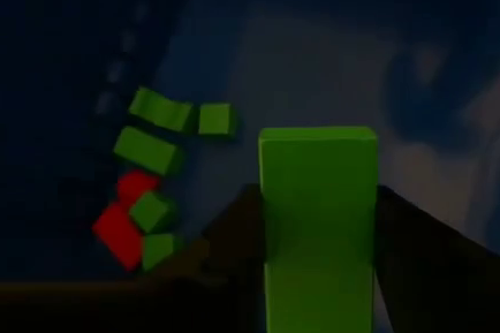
In top-left-origin pixel coordinates, would checking whether the y of the greenish rectangular block seen at (159, 110) is below the y of the red block seen at (115, 229) numerically return true? Answer in JSON.
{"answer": "yes"}
Which side of centre, left or right, is the only one the green block seen at (143, 149) is absent from? Answer in JSON.
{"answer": "right"}
If the photo were read like a map with north at the top, which of the red block seen at (115, 229) or the greenish rectangular block seen at (159, 110) would be further north? Answer in JSON.
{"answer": "the greenish rectangular block"}
